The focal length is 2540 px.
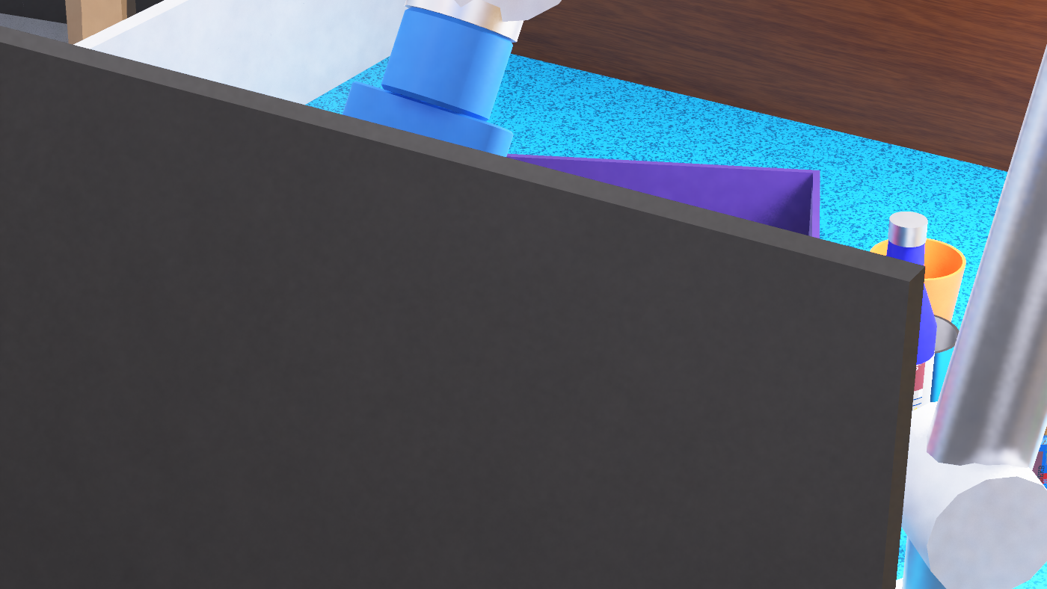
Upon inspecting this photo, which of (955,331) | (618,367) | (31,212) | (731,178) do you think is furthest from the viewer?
(731,178)

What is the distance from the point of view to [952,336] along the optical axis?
2143mm

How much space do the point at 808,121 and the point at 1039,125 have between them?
1.071 m

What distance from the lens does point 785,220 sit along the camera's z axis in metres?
2.481

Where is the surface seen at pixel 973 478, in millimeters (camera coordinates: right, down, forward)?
(309, 127, 1747)

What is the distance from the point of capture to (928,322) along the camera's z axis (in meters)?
2.029

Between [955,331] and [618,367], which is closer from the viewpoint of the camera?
[618,367]

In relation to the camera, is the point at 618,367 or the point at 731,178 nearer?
the point at 618,367

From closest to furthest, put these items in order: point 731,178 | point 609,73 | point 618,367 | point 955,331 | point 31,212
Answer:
point 618,367 → point 31,212 → point 955,331 → point 731,178 → point 609,73

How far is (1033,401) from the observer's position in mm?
1739

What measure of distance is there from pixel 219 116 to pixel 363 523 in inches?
10.22

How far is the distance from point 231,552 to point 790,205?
102.3 cm

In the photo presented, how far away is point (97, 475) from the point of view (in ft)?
5.318

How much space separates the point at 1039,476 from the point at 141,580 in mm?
748

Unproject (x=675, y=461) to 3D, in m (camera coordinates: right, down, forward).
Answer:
(0.082, 0.090, 1.368)

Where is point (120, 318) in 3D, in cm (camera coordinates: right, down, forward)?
(-24.6, 1.5, 155.2)

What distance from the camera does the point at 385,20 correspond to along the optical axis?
287.7cm

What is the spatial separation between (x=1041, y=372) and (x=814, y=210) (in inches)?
26.31

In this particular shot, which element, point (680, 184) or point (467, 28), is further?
point (680, 184)

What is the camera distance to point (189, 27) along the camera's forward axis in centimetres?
255.9

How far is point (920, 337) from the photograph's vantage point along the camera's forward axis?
202.5 cm

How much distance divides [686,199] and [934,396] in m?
0.444

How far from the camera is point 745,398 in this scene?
1326mm
